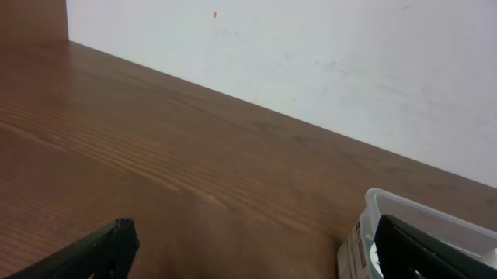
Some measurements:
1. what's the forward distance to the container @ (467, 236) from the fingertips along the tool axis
0.135 metres
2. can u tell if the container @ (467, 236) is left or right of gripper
right
